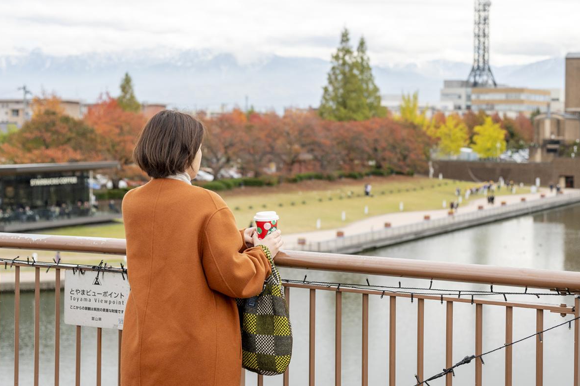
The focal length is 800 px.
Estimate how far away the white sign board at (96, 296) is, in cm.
346.9
